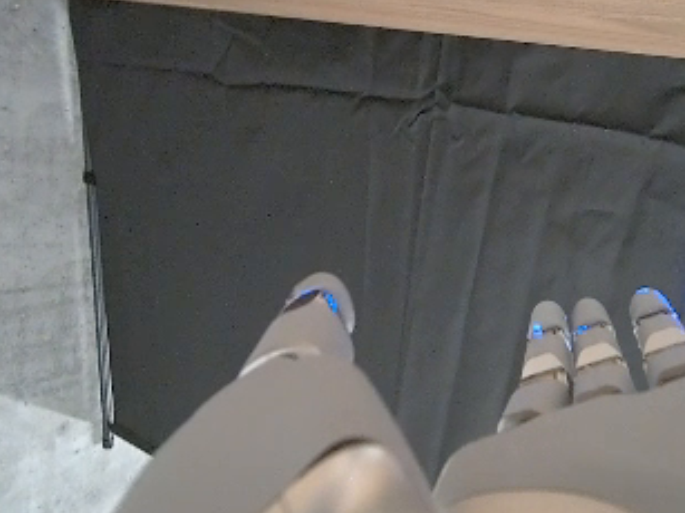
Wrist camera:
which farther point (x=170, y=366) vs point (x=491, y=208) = point (x=170, y=366)
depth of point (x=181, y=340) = 112.1 cm
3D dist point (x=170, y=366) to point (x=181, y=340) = 7.4 cm
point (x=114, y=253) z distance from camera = 119.6 cm
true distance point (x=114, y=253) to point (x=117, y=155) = 19.4 cm
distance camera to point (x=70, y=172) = 119.3 cm
